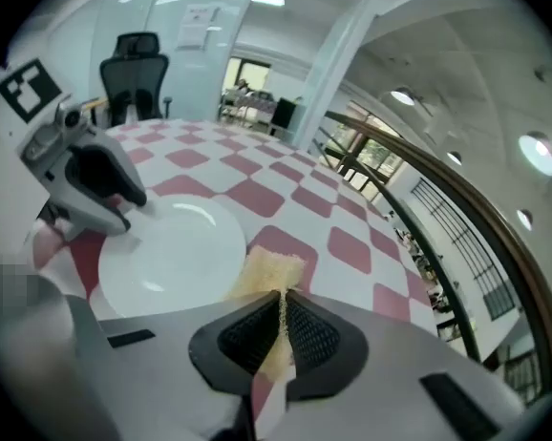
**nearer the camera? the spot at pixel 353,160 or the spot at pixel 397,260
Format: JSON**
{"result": "spot at pixel 397,260"}

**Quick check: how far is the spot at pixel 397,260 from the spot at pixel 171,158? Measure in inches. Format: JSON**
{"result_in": 19.3}

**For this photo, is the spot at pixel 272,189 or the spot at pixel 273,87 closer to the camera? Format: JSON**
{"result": "spot at pixel 272,189"}

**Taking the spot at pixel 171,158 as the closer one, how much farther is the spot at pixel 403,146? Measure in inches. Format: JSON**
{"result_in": 7.7}

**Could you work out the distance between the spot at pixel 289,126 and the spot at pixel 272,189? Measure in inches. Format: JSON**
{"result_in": 84.7}

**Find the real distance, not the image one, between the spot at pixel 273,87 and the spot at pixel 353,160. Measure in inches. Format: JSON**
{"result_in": 136.7}

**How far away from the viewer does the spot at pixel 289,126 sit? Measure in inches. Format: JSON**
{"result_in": 75.1}

